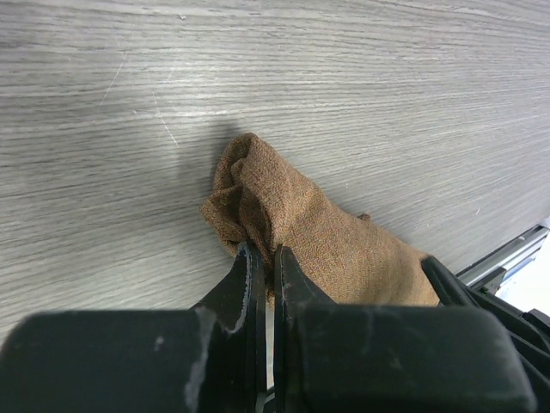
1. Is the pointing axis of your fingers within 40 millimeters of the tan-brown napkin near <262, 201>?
Yes.
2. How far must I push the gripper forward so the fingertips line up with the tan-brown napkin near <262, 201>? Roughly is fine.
Roughly 0.01 meters.
